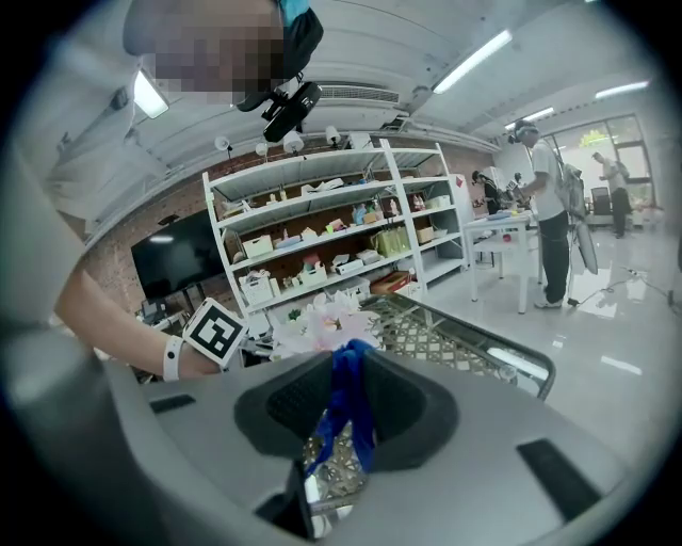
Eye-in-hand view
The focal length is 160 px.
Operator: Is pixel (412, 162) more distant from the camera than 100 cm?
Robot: Yep.
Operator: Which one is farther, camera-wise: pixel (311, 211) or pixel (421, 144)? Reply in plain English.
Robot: Between pixel (421, 144) and pixel (311, 211), the one that lies farther from the camera is pixel (421, 144).
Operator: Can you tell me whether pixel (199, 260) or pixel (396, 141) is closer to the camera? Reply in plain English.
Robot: Looking at pixel (199, 260) and pixel (396, 141), what sits nearer the lens is pixel (199, 260).
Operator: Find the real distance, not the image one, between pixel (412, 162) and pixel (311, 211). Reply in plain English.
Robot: A string stretched from pixel (412, 162) to pixel (311, 211) would measure 184 cm.
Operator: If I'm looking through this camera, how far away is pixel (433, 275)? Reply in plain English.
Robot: The camera sees pixel (433, 275) at a depth of 206 cm.
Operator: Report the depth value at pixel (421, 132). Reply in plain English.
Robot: The range from the camera to pixel (421, 132) is 225 cm.
